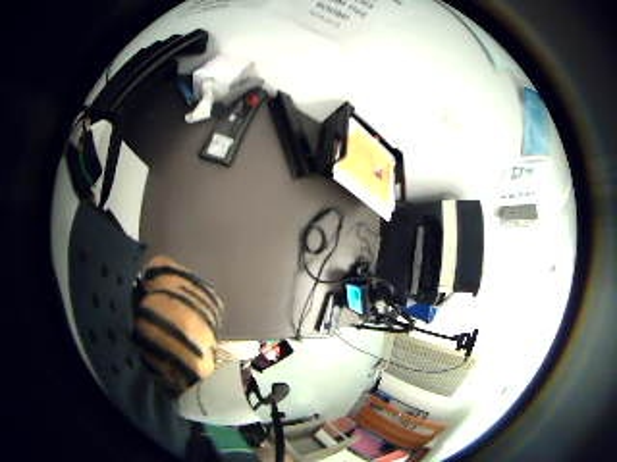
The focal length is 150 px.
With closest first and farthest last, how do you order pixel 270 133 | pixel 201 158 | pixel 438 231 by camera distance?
pixel 201 158, pixel 270 133, pixel 438 231

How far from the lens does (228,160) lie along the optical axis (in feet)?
0.971

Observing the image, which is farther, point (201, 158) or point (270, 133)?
point (270, 133)

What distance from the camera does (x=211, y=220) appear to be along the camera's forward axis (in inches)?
11.31

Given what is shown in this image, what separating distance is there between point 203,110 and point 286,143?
0.254 meters

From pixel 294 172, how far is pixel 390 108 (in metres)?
0.380

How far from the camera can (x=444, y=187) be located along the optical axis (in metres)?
0.641

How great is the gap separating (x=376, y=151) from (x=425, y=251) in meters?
0.686

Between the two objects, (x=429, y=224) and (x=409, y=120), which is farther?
(x=429, y=224)

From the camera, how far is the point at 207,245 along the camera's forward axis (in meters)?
0.277

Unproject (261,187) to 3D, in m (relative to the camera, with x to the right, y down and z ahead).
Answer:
(-0.134, -0.090, 0.359)

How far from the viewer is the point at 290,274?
0.384 meters

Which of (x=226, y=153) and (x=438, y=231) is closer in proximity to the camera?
(x=226, y=153)

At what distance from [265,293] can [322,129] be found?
0.550m

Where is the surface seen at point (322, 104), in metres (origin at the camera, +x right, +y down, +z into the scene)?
(0.033, -0.398, 0.404)

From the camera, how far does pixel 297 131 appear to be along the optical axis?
0.381 meters

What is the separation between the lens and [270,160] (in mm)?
378

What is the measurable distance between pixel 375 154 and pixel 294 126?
30.3 centimetres

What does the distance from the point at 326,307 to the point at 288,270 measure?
0.647 feet

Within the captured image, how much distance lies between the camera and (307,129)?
0.447m

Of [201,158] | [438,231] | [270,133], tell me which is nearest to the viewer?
[201,158]

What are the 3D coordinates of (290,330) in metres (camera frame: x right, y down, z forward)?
(-0.068, 0.321, 0.367)

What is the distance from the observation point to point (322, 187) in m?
0.466
